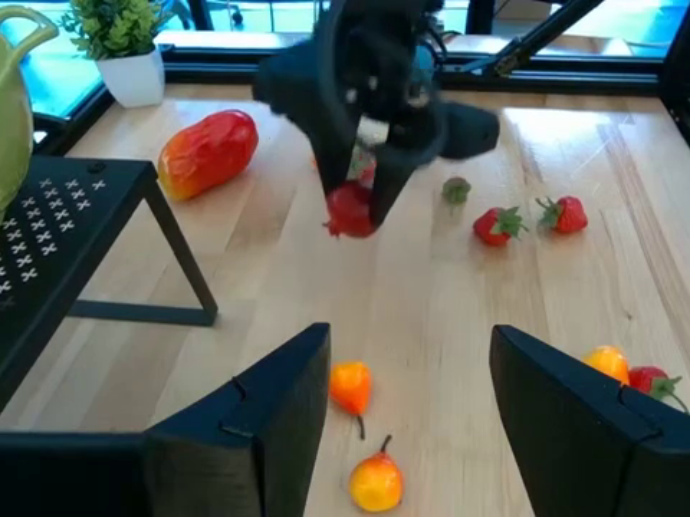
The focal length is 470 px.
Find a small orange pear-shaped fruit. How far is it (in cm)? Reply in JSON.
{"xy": [377, 478], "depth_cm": 26.7}
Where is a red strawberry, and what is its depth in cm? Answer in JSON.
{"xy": [565, 220], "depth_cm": 41.8}
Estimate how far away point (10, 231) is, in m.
0.229
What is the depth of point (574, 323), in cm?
36.3
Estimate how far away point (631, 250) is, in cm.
41.3
